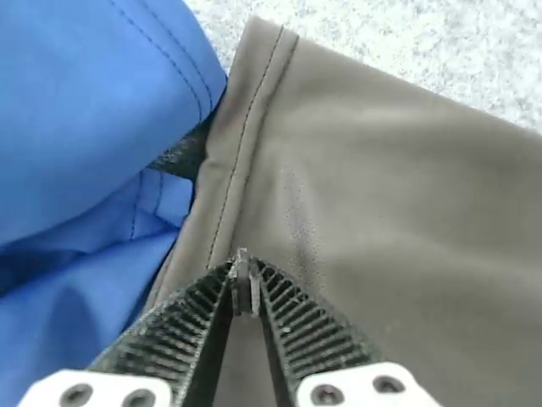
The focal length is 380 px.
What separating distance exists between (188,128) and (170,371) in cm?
6.7

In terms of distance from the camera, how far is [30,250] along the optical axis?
0.110 metres

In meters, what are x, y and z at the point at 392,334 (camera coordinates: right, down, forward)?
(0.044, 0.046, 0.132)

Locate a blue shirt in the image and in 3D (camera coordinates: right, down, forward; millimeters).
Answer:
(85, 126), at (-40, -16, 88)

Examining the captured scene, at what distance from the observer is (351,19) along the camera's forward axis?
0.152 metres

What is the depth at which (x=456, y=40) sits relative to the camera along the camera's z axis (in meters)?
0.150

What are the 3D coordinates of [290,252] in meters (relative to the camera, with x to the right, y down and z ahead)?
(0.010, 0.019, 0.134)

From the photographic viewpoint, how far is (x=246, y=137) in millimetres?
138

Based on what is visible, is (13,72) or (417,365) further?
(417,365)

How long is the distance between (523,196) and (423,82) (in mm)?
54

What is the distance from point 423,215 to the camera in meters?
0.136

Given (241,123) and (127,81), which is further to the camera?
(241,123)

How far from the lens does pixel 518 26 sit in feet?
0.495

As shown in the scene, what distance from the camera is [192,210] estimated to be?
12.7 centimetres

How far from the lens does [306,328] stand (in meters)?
0.092

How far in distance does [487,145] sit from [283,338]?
10.3 cm

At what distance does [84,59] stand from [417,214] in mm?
113

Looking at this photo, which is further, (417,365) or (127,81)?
(417,365)
